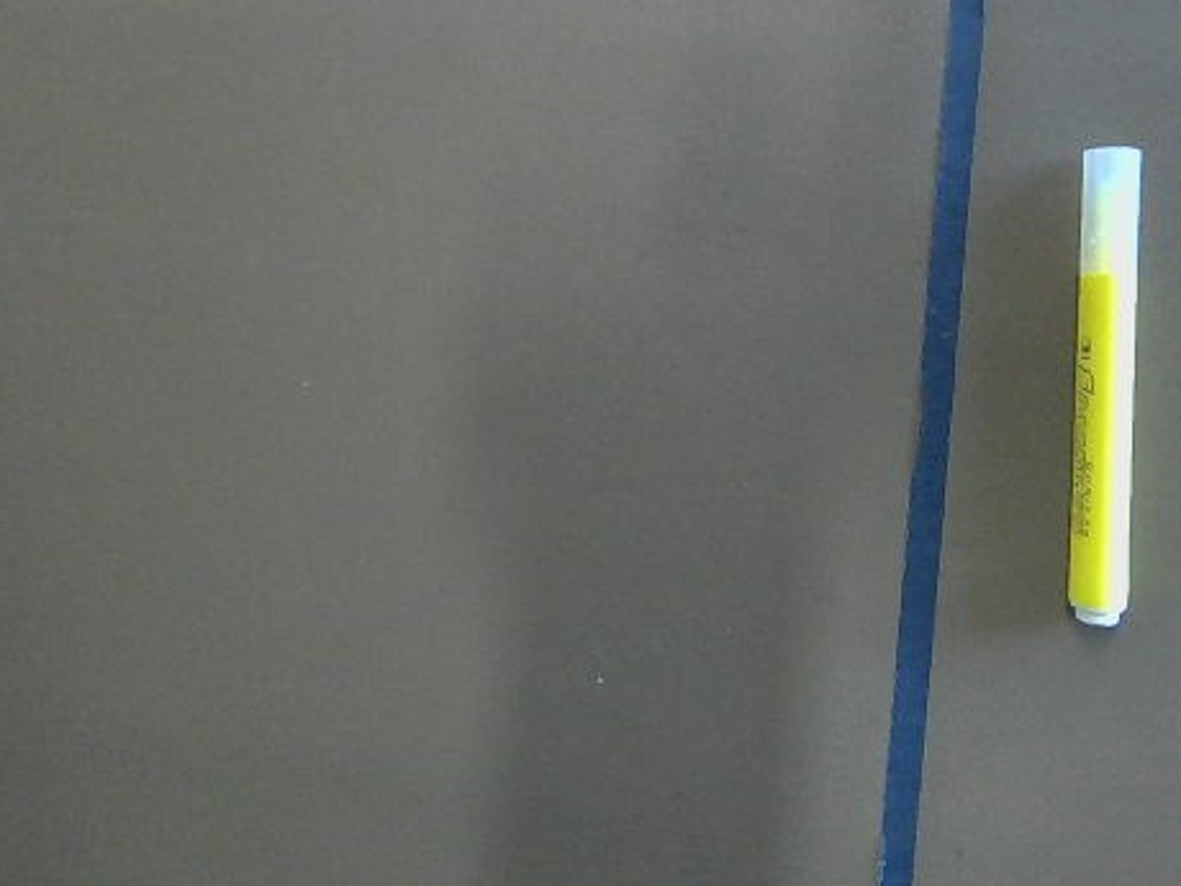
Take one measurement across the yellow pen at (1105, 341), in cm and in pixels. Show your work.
Real span ~ 13.2 cm
Edges: (1097, 625), (1111, 148)
Span in the image = sqrt((1111 - 1097)**2 + (625 - 148)**2) = 477 px
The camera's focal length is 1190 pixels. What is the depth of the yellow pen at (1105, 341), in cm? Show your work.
Distance from the camera = focal length * real span / span in the image = 1190 * 13.2 / 477 = 32.9 cm
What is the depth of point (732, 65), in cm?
36.0
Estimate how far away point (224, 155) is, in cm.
38.5
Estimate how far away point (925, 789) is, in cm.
34.6
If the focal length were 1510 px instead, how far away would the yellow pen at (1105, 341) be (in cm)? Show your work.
Distance from the camera = focal length * real span / span in the image = 1510 * 13.2 / 477 = 41.8 cm
